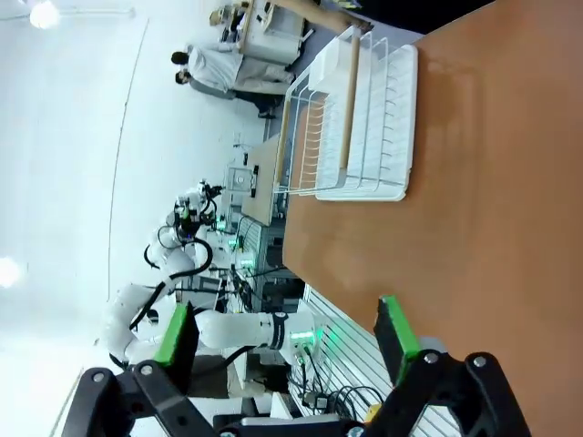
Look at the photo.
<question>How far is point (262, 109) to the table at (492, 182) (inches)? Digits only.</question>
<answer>149.8</answer>
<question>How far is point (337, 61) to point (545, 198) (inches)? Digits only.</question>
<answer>18.0</answer>
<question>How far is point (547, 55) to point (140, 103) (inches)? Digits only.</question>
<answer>156.6</answer>
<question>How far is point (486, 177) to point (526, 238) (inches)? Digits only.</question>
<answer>4.4</answer>
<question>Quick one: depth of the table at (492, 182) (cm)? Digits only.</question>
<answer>39.5</answer>
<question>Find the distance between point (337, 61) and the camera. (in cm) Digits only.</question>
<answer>59.3</answer>
